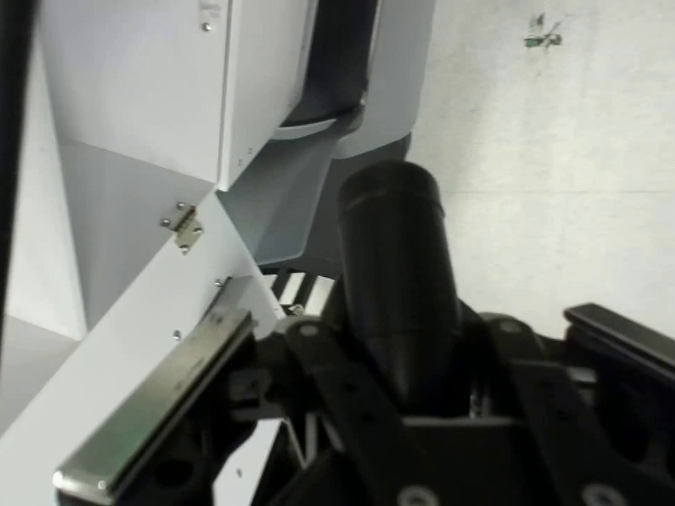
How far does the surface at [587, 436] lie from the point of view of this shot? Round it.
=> 8 cm
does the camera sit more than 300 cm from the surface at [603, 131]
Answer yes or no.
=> no
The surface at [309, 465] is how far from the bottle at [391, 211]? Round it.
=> 8 cm
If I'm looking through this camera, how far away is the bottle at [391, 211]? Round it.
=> 15 cm
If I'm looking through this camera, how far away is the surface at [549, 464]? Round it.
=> 8 cm
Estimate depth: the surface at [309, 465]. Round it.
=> 9 cm
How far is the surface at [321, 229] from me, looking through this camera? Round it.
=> 117 cm
